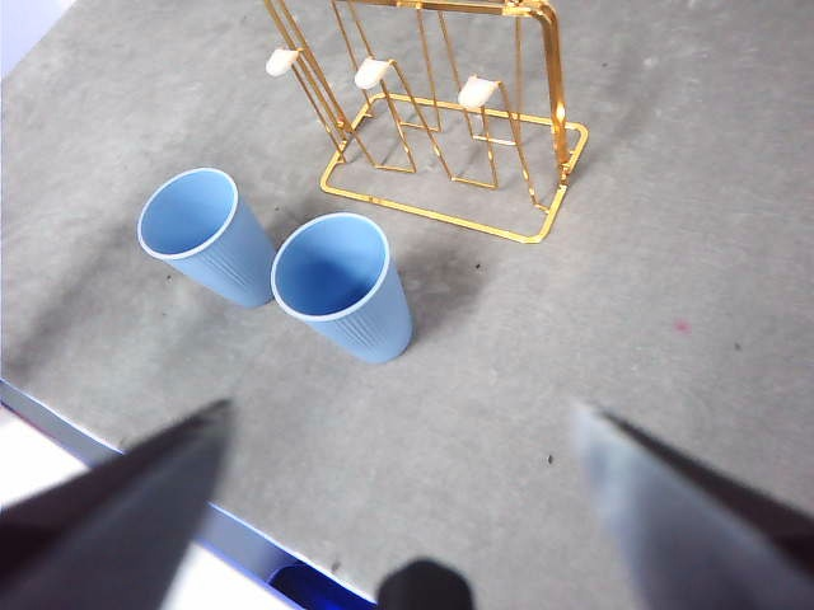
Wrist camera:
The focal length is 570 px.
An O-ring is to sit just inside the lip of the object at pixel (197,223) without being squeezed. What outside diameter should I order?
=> 3.0 in
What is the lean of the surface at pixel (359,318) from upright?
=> 3°
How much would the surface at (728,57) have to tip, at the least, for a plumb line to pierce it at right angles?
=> 0°
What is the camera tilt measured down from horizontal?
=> 59°
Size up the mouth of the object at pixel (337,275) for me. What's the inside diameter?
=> 3.1 in
